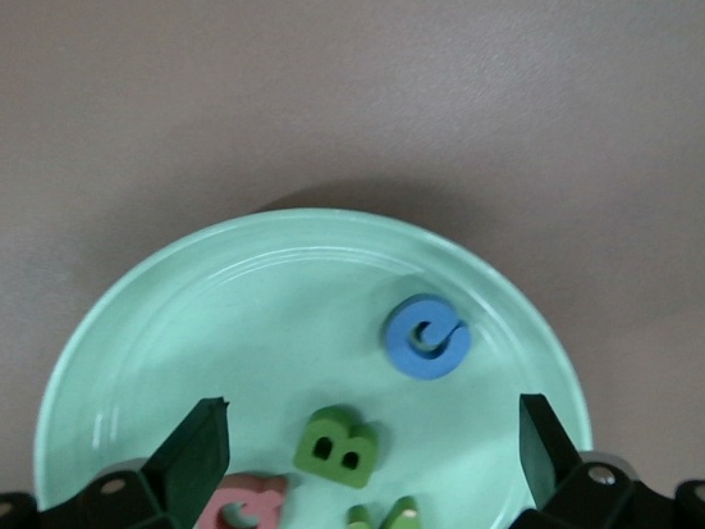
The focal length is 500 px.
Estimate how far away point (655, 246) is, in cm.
19.4
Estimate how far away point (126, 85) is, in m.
0.18
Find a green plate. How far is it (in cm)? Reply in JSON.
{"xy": [259, 311], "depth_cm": 19.0}
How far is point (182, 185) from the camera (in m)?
0.19
